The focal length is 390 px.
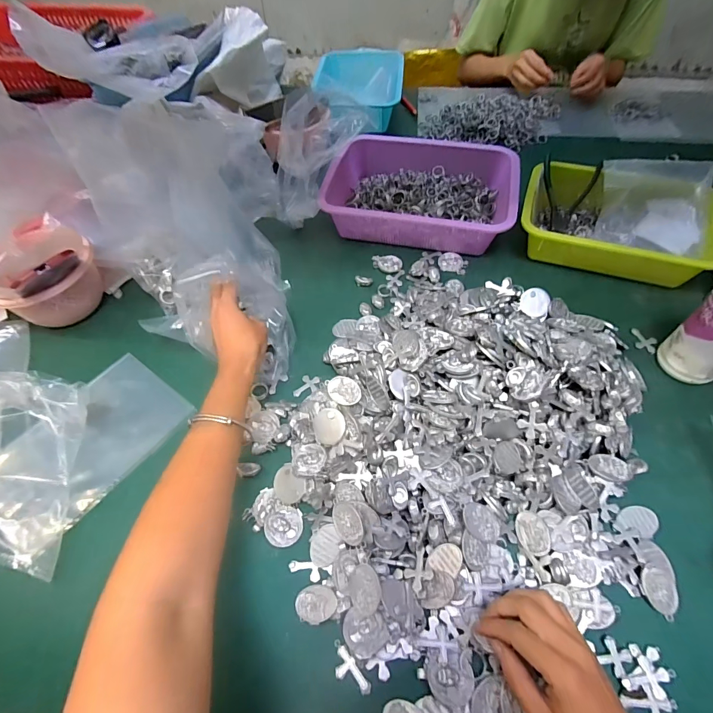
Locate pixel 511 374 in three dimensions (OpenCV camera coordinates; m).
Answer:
(0.169, 0.020, 0.426)

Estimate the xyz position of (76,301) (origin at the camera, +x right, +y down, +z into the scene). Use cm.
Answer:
(-40.6, -8.0, 56.6)

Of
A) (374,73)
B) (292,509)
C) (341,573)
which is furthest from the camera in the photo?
(374,73)

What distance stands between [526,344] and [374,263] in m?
0.295

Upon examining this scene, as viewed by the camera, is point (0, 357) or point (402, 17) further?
point (402, 17)

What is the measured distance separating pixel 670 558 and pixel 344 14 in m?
2.047

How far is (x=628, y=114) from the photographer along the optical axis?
33.55 inches

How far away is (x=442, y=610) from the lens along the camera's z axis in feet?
1.184

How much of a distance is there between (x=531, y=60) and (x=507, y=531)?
971 mm

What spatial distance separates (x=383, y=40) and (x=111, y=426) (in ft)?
6.156

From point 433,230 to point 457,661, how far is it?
548mm

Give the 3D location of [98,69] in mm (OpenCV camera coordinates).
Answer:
(-415, -461, 629)

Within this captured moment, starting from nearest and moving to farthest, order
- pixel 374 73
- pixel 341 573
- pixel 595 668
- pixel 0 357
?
pixel 595 668, pixel 341 573, pixel 0 357, pixel 374 73

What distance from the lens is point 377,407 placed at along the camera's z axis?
1.471 feet

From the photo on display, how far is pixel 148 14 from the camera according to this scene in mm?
866

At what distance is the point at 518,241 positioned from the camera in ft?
2.130

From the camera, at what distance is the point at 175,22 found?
2.609ft

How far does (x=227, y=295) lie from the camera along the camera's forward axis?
44.2cm

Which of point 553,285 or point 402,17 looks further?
point 402,17

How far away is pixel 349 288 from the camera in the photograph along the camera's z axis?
0.609m

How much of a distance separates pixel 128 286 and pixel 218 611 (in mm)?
489

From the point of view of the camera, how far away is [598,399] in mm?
422

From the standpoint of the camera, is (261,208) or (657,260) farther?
(261,208)
